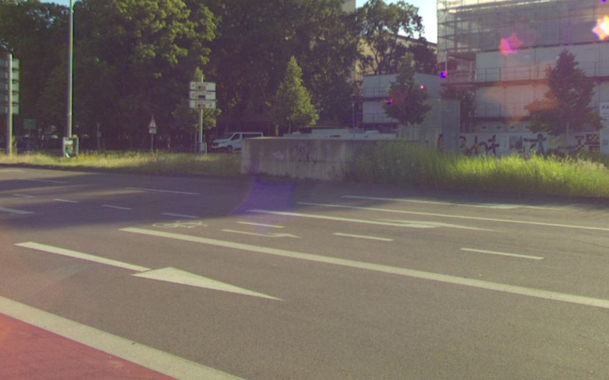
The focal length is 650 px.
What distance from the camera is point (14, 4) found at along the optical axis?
7363cm

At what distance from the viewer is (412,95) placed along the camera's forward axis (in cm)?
3466

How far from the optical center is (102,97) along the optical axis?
60.0m

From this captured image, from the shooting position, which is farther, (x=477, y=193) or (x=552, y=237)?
(x=477, y=193)

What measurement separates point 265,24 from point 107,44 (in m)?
19.6

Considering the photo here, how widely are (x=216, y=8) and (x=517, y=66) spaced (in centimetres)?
3429

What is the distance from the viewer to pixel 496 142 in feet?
167

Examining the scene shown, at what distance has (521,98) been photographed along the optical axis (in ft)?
167

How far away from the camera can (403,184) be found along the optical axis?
1519 centimetres

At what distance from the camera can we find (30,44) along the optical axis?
2903 inches

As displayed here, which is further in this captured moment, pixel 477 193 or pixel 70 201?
pixel 70 201

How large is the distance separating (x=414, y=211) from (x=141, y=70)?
5305cm

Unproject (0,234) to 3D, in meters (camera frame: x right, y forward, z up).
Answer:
(-4.52, 9.87, -0.63)

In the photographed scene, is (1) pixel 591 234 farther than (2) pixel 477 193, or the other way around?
(2) pixel 477 193

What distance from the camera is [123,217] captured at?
11.6 meters

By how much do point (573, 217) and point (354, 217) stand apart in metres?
3.49

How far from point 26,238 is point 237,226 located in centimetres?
303

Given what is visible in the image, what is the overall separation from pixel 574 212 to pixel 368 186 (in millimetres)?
5598

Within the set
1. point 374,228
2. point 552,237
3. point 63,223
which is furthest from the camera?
point 63,223

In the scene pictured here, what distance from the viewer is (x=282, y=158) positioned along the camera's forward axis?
703 inches

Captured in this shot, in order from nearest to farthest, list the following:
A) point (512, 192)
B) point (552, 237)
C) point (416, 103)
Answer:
point (552, 237), point (512, 192), point (416, 103)

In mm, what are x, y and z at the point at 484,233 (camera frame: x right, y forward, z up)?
(2494, 8967, -578)

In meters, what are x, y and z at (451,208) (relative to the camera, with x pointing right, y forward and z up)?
(2.67, 11.76, -0.33)
